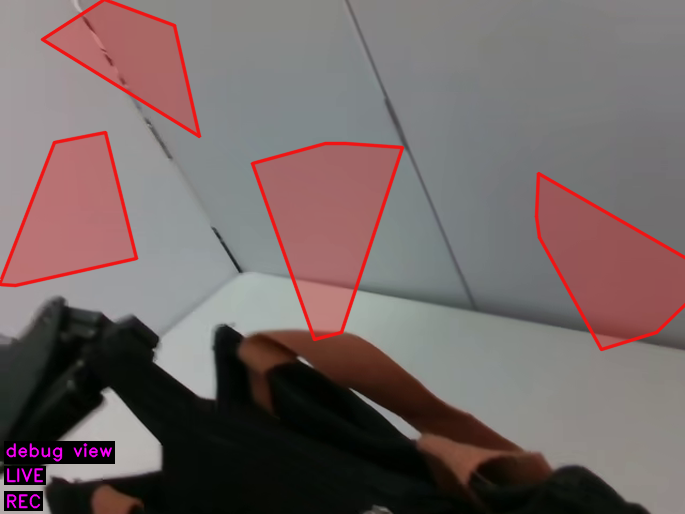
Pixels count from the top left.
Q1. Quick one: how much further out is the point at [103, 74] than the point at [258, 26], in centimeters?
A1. 21.9 cm

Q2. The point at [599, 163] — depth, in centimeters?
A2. 42.9 cm

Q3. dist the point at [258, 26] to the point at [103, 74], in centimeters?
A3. 31.0 cm

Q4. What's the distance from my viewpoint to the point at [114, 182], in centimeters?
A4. 81.3 cm

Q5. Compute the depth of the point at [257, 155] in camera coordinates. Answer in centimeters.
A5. 71.3 cm

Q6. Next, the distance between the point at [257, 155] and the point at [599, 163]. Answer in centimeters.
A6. 39.2 cm

